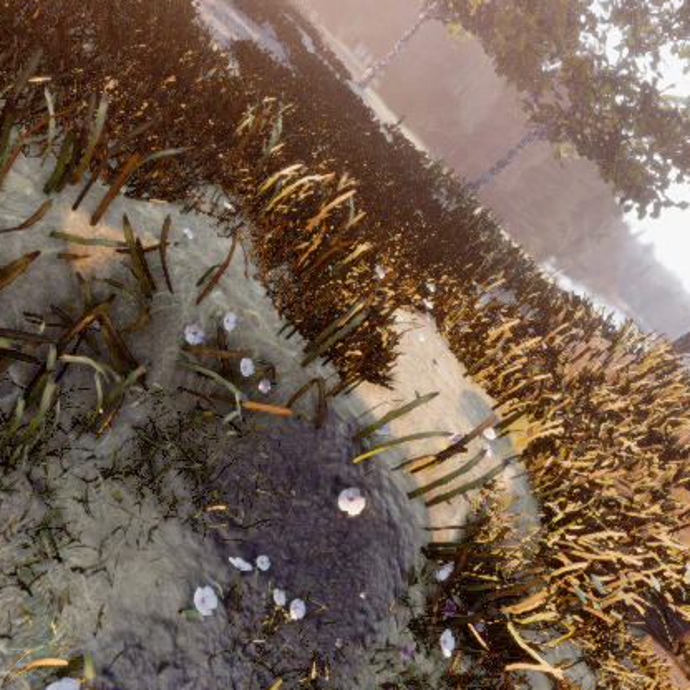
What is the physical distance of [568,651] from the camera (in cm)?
789

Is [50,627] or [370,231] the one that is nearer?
[50,627]

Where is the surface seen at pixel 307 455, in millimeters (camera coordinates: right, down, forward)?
(-424, 1205, 5665)

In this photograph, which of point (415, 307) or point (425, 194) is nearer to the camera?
point (415, 307)

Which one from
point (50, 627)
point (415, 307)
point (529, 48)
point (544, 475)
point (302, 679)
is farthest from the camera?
point (529, 48)

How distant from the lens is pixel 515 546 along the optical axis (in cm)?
765

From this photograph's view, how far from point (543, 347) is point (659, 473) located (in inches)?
163

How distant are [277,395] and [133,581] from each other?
245cm

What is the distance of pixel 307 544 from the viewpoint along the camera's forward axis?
17.4ft

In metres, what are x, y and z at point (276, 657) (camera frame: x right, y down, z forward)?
(-0.64, 2.89, 4.65)

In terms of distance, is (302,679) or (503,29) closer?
(302,679)

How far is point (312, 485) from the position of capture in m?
5.52

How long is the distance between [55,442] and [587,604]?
24.9 feet

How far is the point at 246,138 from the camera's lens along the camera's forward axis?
25.5 feet

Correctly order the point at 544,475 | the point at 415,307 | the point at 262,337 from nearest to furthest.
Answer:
the point at 262,337 → the point at 544,475 → the point at 415,307

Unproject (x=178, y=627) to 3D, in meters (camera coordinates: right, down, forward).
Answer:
(-1.38, 2.35, 4.10)

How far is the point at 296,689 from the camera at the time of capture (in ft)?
15.0

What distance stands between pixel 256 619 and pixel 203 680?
71cm

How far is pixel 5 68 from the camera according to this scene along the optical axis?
17.3ft

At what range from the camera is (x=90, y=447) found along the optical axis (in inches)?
183

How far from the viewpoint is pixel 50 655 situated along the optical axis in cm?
329

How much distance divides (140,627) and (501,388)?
329 inches

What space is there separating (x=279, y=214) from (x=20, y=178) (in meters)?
4.08
